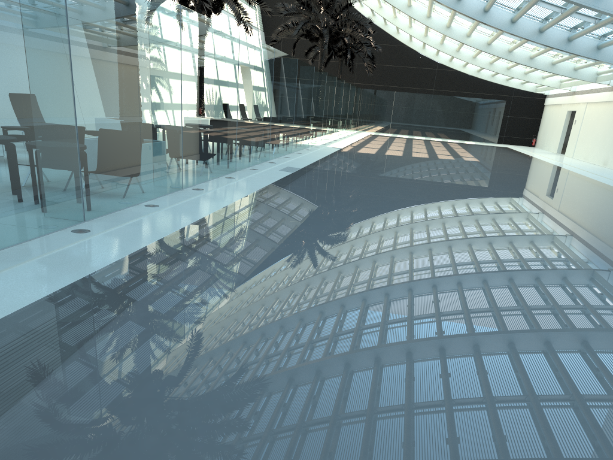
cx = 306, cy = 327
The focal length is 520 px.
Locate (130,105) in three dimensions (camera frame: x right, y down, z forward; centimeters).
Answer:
(-225, -283, 667)

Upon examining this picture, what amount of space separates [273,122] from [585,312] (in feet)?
36.0

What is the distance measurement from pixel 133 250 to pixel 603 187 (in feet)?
47.0

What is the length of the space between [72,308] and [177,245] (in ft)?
6.54

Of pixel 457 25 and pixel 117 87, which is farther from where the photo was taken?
pixel 457 25

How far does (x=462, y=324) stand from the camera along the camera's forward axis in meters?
4.19

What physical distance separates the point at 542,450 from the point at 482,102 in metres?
35.8

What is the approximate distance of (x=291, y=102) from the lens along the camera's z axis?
15.3 m

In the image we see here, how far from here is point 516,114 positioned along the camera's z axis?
34534mm

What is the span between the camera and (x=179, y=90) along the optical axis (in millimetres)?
8006

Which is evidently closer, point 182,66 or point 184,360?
point 184,360

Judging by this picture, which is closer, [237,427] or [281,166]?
[237,427]

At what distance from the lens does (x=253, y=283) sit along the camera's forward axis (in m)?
4.71

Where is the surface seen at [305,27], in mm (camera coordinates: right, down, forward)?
(-68, -13668, 23844)

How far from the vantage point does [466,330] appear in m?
4.07

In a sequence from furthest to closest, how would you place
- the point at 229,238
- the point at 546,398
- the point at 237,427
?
the point at 229,238, the point at 546,398, the point at 237,427

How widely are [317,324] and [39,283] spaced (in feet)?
7.54

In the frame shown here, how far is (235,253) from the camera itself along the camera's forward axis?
5.56 meters

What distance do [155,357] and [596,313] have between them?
3.85 m

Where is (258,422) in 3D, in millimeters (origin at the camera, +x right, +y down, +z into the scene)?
(-248, 490, 2684)

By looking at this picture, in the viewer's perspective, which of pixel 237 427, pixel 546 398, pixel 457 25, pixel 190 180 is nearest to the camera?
pixel 237 427

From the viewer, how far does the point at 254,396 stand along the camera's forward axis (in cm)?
291

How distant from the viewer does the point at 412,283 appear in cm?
508
